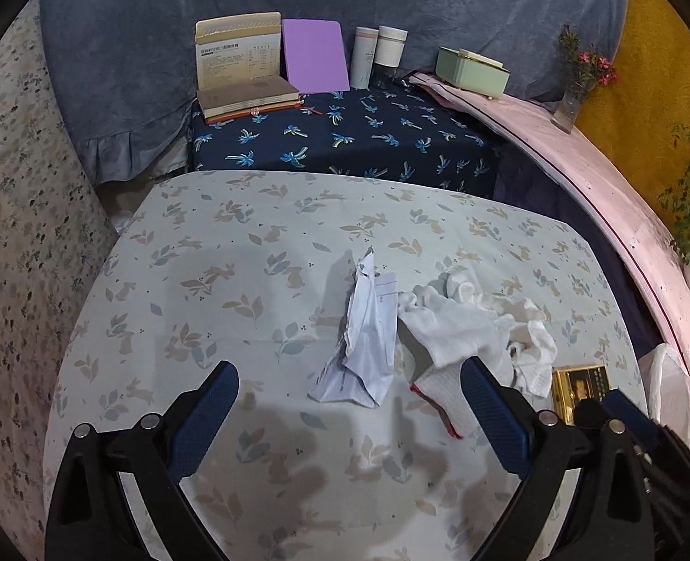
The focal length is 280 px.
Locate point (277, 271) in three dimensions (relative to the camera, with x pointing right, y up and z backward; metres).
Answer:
(-0.060, 0.008, -0.246)

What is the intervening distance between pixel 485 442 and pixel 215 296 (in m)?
0.251

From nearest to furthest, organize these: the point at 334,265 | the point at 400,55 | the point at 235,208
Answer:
the point at 334,265, the point at 235,208, the point at 400,55

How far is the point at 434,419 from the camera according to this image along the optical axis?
0.594 ft

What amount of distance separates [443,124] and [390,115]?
14.1 cm

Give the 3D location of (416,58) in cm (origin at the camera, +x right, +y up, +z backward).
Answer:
(21.8, 68.1, -64.9)

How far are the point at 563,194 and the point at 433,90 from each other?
1.535 ft

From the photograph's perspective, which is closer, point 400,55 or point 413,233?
point 413,233

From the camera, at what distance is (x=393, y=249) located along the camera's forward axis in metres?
0.275

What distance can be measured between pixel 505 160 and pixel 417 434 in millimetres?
751

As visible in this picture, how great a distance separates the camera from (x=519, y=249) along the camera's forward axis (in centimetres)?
29.9

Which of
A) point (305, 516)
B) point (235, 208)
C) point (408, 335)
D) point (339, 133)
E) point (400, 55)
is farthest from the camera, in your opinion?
point (400, 55)

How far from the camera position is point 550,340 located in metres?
0.192

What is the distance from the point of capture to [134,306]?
0.677 ft

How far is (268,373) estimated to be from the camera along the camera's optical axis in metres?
0.192

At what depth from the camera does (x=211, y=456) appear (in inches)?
5.85

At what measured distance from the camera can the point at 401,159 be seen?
51.1 cm

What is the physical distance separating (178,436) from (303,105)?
2.109 ft

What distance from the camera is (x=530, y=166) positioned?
589 millimetres

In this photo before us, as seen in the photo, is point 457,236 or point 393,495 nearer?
point 393,495

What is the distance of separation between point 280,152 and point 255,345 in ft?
1.081

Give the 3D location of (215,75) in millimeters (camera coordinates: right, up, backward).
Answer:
(-304, 479, -479)

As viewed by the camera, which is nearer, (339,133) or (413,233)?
(413,233)
